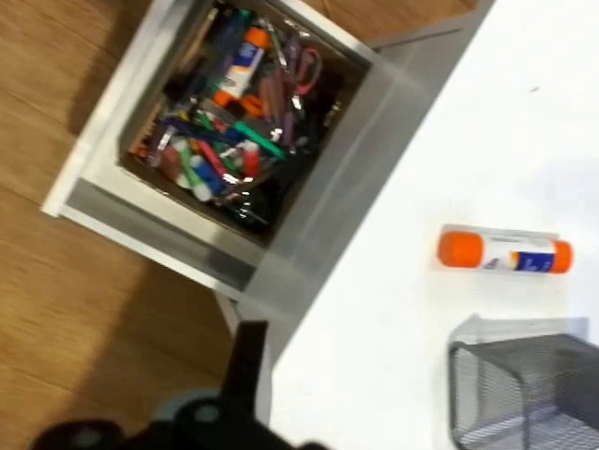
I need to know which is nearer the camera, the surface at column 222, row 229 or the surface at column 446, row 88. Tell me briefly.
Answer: Pretty sure it's the surface at column 446, row 88.
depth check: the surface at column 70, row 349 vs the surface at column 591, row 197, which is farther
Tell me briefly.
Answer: Looks like the surface at column 70, row 349.
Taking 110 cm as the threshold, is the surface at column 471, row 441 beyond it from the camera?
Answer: no
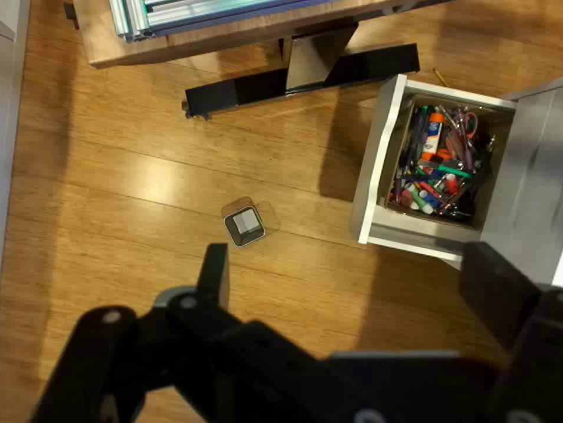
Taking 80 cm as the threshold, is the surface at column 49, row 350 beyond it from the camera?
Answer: yes
